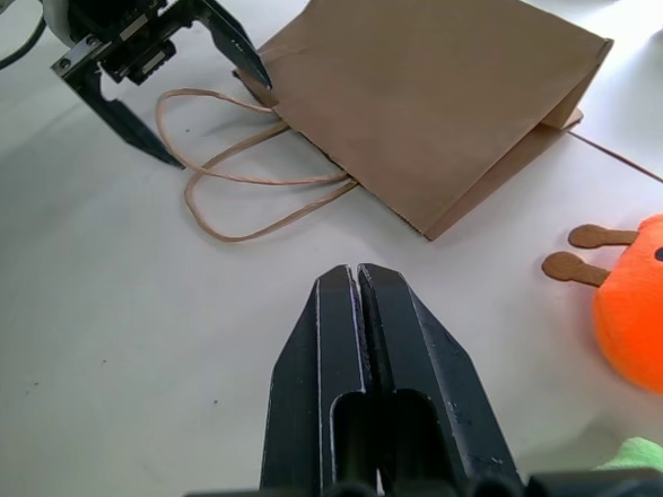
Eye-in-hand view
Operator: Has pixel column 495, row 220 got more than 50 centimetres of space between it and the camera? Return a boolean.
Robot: False
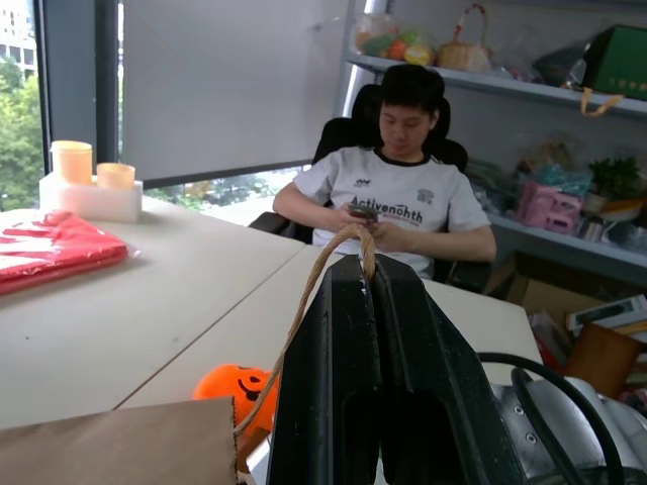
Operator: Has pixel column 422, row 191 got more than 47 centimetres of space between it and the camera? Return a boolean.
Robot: True
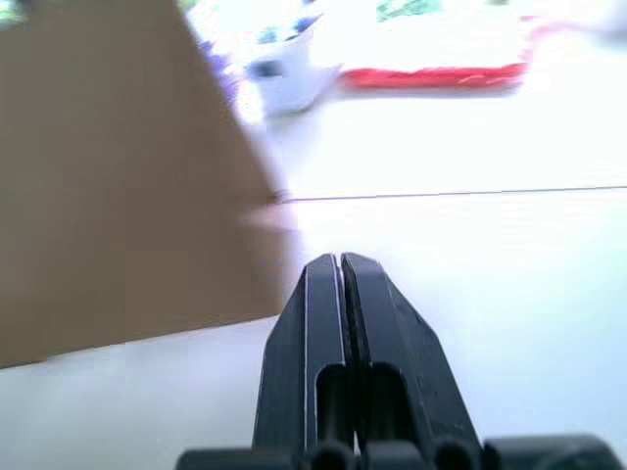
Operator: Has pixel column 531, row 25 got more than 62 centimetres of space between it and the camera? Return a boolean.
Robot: False
